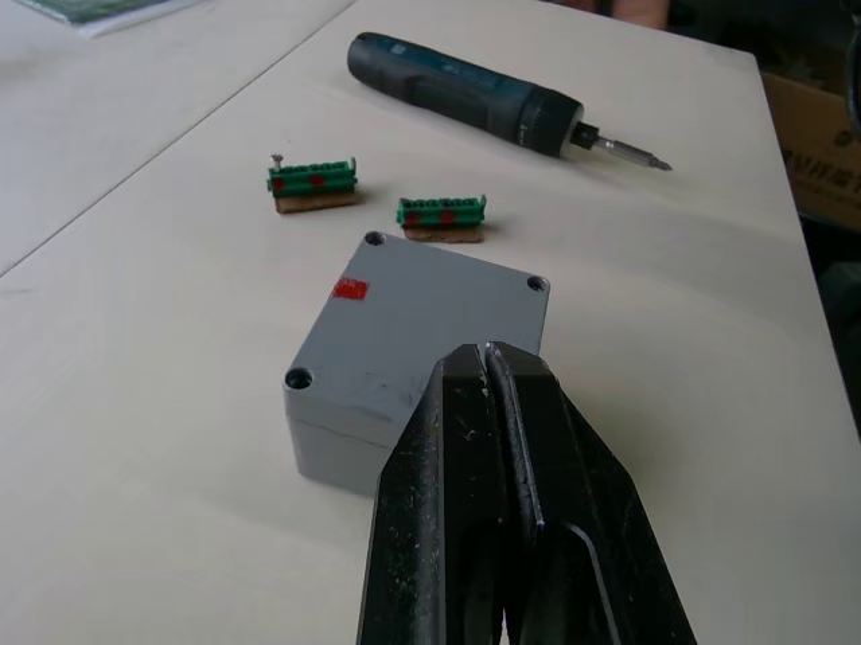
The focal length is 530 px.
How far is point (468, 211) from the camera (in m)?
0.283
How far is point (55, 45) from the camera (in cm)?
34.7
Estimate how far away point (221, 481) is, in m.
0.177
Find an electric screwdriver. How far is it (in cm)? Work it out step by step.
Position in the image: (471, 88)
Opposite edges: (349, 51), (669, 165)
Size in pixels = √((669 − 349)² + (165 − 51)²) = 340 px
Real size ≈ 22.9 cm
Distance = focal length × real size / size in pixels = 530 × 22.9 / 340 = 35.7 cm
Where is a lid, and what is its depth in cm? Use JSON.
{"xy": [431, 316], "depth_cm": 17.5}
